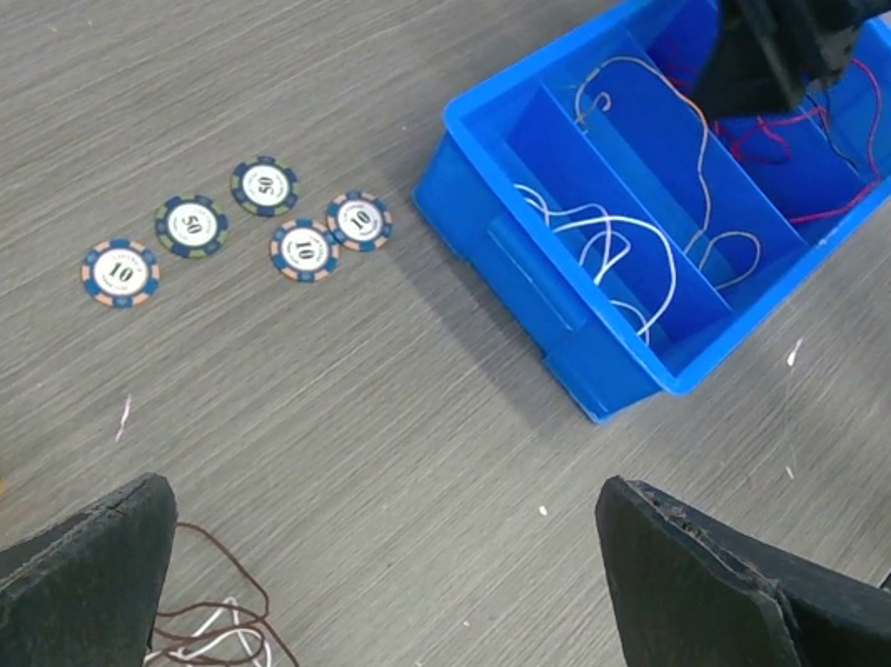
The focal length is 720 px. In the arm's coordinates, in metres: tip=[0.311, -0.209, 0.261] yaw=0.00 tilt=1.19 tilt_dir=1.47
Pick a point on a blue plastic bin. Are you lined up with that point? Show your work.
Blue plastic bin: at (526, 154)
Where the gripper would land if it went straight down: (283, 576)
Gap right in the image ≈ 0.144 m
Gap up in the image ≈ 0.273 m
Image right, in the arm's axes = (cos(yaw), sin(yaw)) = (cos(0.00), sin(0.00)) = (1.000, 0.000)
Image up, in the arm's axes = (-sin(yaw), cos(yaw)) = (0.000, 1.000)
Move = gap right × image right + gap up × image up = 0.144 × (1.000, 0.000) + 0.273 × (0.000, 1.000) = (0.144, 0.273) m
Goal = tip + move = (0.311, -0.209) + (0.144, 0.273) = (0.455, 0.064) m
Length of the move = √(0.144² + 0.273²) = 0.309 m
Lined up (within 0.02 m)? 0.309 ≥ 0.02, so no
